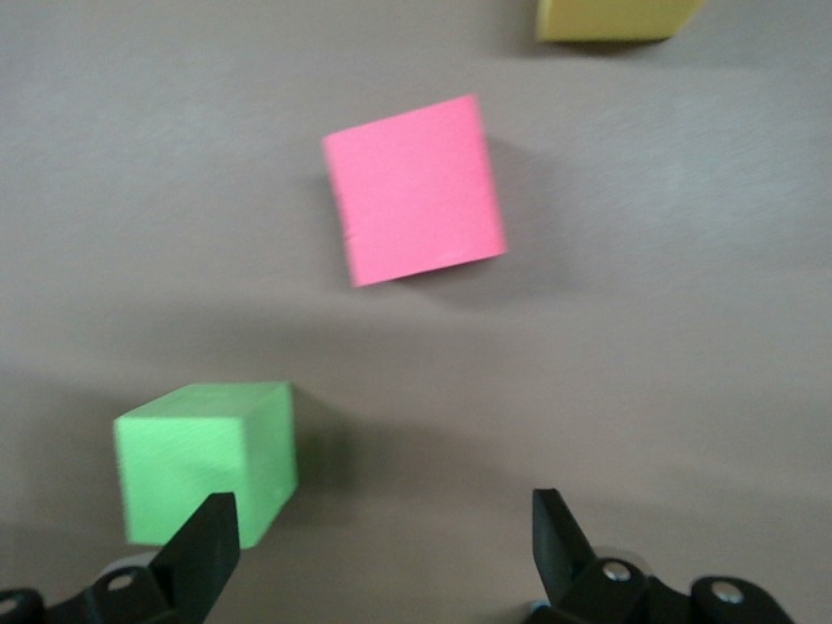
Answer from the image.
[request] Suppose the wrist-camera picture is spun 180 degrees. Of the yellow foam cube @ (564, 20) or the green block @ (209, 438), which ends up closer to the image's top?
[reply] The green block.
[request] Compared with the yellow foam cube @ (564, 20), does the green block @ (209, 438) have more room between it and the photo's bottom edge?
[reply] No.
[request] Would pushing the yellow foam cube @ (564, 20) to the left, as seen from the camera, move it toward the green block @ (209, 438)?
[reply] Yes.
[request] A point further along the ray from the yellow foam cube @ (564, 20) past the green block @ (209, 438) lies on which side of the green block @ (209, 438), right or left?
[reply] Left.
